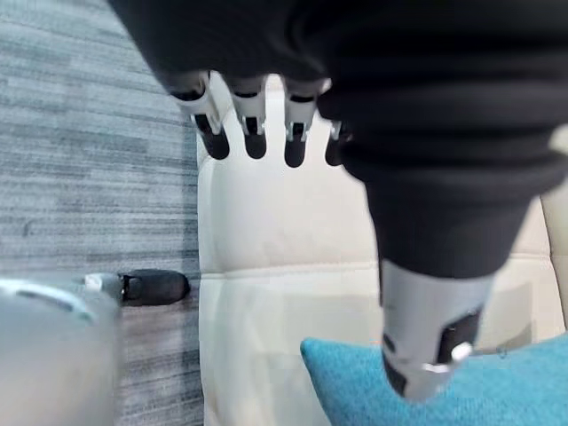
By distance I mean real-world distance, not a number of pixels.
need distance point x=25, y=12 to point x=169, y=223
0.537 m
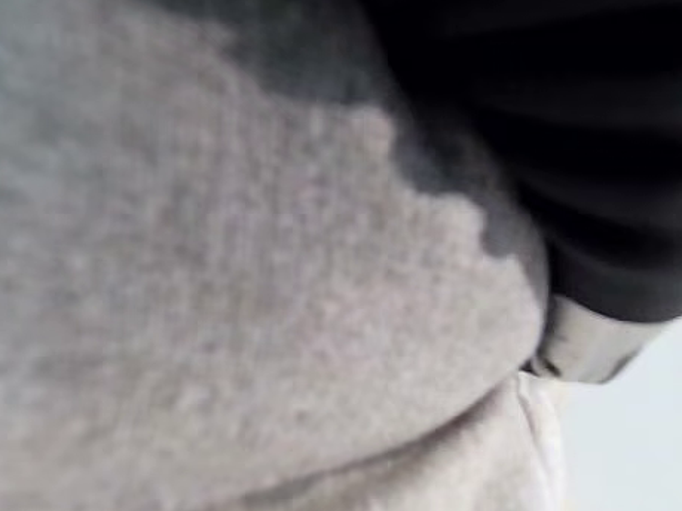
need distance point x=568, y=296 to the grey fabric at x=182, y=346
0.059 m
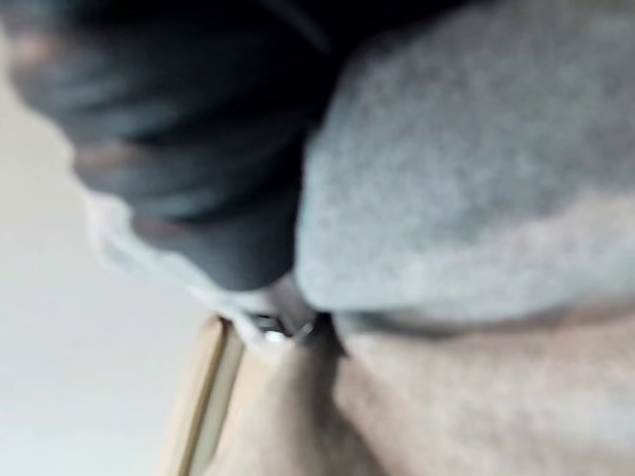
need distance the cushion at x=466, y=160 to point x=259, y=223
0.042 m
